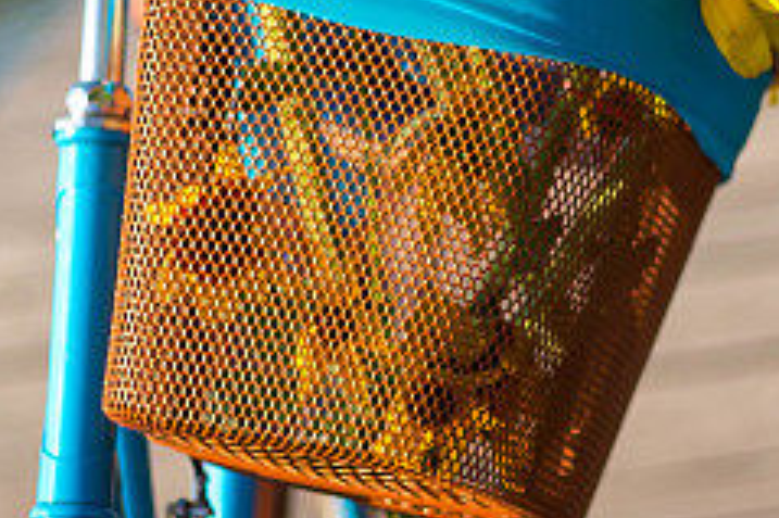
(1) Checking: how far is the orange mesh basket located at [392, 262] from my camera right now? Reply in plain English.
Solution: The orange mesh basket located at [392, 262] sits about 1.48 m away.
